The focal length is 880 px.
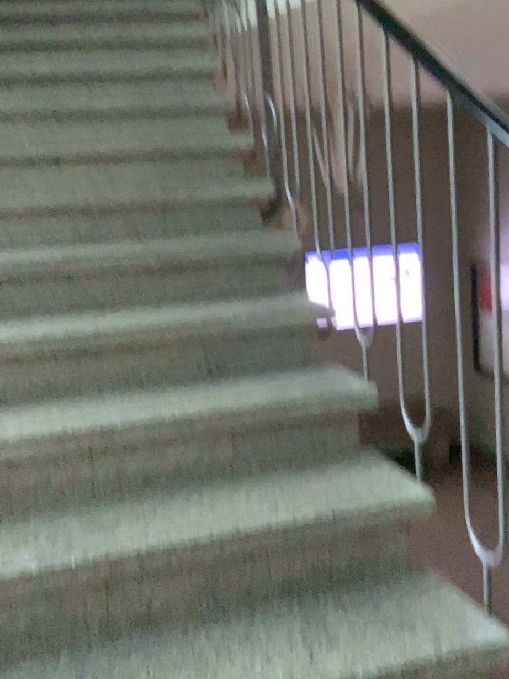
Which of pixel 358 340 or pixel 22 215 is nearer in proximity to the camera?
pixel 358 340

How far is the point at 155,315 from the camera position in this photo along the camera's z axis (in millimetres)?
2442

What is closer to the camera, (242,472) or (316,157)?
(242,472)

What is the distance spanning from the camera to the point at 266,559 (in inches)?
67.5

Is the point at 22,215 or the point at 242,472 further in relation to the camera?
the point at 22,215

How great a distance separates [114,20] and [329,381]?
8.40ft

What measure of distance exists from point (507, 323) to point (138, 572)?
813mm

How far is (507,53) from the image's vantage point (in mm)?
4217

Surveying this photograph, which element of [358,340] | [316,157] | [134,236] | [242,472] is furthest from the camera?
[134,236]

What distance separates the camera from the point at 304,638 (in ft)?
5.36

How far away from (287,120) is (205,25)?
1.67 metres

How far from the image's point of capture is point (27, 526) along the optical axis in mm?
1858

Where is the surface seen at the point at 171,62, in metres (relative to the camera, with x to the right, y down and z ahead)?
(-0.35, -1.17, 3.74)

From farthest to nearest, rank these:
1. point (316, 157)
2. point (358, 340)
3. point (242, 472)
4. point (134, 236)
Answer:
point (134, 236)
point (316, 157)
point (358, 340)
point (242, 472)

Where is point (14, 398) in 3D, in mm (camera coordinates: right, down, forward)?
(-563, 137, 2119)

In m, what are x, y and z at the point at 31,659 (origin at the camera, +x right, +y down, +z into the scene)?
(-0.39, 0.57, 1.61)

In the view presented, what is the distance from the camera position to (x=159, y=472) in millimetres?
1937

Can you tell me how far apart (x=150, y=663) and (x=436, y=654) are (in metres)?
0.50

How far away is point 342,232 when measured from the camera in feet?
7.68

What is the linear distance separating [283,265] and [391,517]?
1102mm

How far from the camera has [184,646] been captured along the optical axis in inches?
64.3

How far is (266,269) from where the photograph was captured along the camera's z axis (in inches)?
106

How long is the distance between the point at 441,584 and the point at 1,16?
352 centimetres
